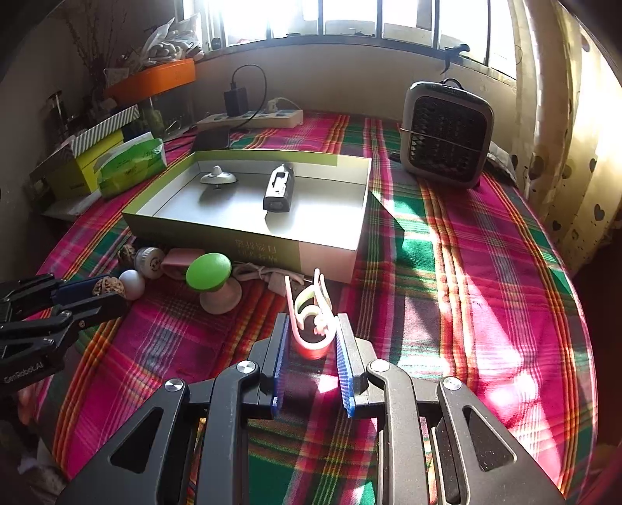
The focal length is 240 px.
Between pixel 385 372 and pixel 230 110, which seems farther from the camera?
pixel 230 110

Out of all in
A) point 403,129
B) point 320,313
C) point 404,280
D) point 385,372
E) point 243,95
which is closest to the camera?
point 385,372

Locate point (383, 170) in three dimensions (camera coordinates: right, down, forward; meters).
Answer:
(0.102, -0.123, 0.299)

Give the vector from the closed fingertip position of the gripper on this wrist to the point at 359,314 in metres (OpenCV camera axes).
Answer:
(0.034, 0.000, 0.031)

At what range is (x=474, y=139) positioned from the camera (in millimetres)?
209

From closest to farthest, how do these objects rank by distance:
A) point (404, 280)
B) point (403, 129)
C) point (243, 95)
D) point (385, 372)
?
point (385, 372)
point (404, 280)
point (403, 129)
point (243, 95)

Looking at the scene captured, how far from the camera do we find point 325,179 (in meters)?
0.273

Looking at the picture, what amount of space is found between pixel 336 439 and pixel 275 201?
0.202 metres

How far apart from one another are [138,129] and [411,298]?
2.455 ft

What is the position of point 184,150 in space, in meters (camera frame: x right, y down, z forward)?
(-0.249, -0.220, 0.397)

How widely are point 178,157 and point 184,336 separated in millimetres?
376

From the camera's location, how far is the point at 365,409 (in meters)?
0.065

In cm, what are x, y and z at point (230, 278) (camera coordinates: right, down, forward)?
(-6.1, 1.4, 17.8)

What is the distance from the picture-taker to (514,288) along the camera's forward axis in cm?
16.3

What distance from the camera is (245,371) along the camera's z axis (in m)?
0.076

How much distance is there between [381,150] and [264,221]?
248 mm

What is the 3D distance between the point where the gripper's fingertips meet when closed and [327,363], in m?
0.029

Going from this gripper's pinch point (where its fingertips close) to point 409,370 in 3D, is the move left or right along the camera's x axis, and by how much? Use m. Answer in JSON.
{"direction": "right", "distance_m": 0.061}

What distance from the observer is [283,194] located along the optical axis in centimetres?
22.3

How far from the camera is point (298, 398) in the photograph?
123 millimetres

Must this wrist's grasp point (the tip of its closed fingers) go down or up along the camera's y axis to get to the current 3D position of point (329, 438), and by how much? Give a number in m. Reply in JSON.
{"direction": "down", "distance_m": 0.062}

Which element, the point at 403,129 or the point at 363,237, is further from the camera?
the point at 403,129

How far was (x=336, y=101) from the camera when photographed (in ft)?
1.672

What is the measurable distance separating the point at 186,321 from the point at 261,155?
8.36 inches

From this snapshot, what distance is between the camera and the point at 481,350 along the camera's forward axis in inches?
5.16

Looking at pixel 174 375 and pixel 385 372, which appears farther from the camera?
pixel 174 375

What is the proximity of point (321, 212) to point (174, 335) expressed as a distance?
0.566 ft
